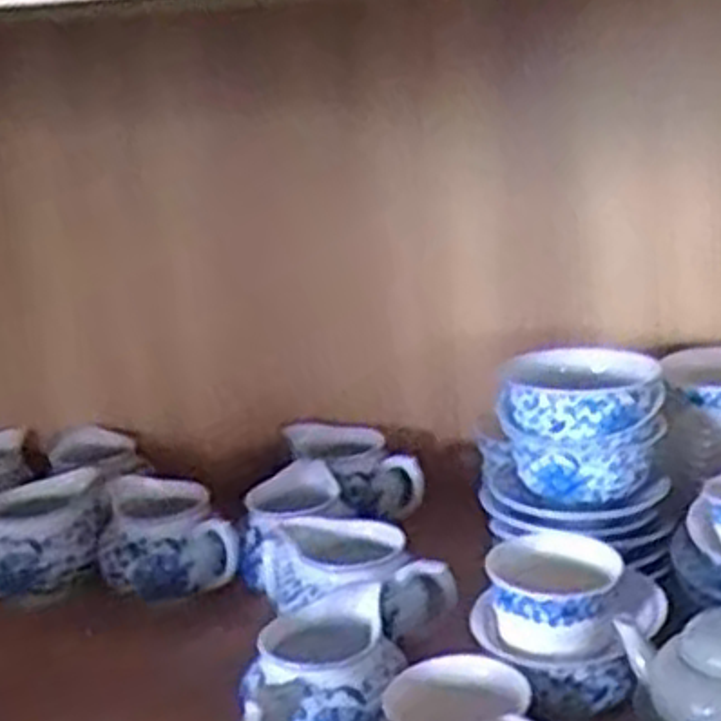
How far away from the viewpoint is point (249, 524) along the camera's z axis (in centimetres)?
71.8

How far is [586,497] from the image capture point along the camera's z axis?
657 millimetres

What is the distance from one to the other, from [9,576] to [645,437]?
0.400 meters

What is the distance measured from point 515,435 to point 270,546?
0.523 feet

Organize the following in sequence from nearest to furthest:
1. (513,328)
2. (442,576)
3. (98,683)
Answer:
(442,576)
(98,683)
(513,328)

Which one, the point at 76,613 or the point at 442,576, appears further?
the point at 76,613

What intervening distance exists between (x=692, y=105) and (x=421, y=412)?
411mm

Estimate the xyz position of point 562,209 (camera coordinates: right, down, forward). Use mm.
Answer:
(148, -111, 843)

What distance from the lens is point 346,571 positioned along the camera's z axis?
2.097ft

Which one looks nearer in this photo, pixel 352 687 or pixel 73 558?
pixel 352 687

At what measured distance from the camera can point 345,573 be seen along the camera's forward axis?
63.8 cm

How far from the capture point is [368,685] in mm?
551

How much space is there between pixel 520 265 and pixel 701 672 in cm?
44.7

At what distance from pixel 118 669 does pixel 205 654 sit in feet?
0.181

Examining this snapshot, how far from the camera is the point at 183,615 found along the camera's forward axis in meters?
0.723

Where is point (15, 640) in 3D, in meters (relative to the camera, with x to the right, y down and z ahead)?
(-0.212, 0.171, 0.742)

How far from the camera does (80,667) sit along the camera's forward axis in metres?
0.722

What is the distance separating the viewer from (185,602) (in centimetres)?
72.6

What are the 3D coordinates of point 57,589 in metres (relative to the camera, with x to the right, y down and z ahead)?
(-0.188, 0.141, 0.745)

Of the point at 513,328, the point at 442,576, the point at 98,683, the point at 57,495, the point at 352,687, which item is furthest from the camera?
the point at 513,328

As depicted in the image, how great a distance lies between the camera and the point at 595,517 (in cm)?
65.4

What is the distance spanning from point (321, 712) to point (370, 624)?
65 mm

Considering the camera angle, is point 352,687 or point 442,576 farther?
point 442,576
